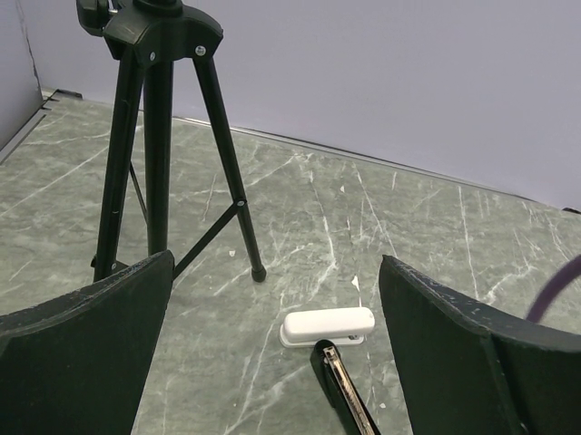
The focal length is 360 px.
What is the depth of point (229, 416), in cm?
34.7
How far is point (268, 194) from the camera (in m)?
0.58
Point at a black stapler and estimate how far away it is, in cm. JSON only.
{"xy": [331, 373], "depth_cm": 37.5}
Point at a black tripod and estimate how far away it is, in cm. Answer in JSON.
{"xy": [148, 33], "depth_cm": 18.3}
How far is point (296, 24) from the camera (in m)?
0.57
